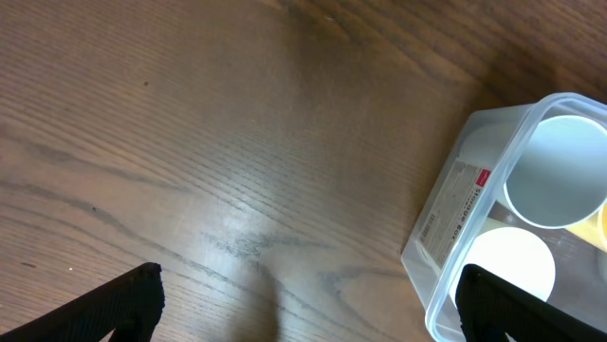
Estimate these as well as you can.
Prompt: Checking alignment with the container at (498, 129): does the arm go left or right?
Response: Right

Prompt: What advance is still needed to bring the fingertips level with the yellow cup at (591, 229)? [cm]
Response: Around 10.8 cm

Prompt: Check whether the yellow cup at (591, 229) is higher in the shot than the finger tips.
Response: Yes

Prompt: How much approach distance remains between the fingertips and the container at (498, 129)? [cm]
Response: Around 14.4 cm

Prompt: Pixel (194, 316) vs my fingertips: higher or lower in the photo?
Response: Lower

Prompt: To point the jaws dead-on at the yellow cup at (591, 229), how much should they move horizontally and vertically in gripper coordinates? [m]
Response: Right: 0.205 m, down: 0.061 m

